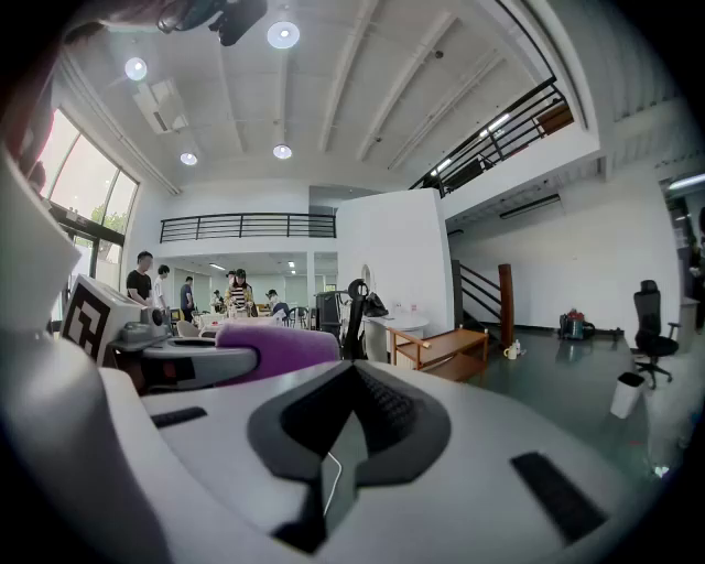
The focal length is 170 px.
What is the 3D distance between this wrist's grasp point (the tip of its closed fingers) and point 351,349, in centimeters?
120.4

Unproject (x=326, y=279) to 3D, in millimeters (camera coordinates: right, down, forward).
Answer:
(-904, -60, 5546)

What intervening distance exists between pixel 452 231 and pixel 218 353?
4.374m

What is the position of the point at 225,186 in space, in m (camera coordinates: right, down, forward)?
(-4.130, -3.045, 4.137)

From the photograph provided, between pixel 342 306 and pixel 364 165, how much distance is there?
17.214ft

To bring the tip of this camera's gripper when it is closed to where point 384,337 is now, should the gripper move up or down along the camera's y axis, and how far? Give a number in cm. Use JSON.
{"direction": "down", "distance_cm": 60.1}

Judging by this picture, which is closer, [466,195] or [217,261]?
[466,195]

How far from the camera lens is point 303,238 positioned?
4.727 metres

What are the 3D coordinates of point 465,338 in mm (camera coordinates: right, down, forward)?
(722, 373, 921)

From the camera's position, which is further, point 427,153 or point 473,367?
point 427,153

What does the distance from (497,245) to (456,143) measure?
3.826 meters

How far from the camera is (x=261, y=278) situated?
5.552 metres

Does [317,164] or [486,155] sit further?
[317,164]

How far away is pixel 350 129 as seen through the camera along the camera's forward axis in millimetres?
3886

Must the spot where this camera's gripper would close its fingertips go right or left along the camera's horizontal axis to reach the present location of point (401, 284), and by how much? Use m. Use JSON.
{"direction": "right", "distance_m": 0.585}

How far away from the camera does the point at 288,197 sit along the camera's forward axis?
15.461 feet

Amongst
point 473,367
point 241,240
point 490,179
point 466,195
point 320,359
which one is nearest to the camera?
point 320,359

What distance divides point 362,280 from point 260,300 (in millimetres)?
5402

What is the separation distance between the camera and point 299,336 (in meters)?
0.159

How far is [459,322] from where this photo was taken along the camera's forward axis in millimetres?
1373

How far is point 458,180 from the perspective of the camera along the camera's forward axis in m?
2.565

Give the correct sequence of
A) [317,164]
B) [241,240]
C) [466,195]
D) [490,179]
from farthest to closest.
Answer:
1. [317,164]
2. [241,240]
3. [466,195]
4. [490,179]

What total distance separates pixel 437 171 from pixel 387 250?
2.393m

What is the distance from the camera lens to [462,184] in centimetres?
244.2

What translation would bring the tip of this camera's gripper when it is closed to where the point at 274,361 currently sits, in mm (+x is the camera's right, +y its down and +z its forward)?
(-66, 22, 31)

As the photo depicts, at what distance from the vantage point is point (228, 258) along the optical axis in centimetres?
440.1

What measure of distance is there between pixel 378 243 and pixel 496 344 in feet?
7.466
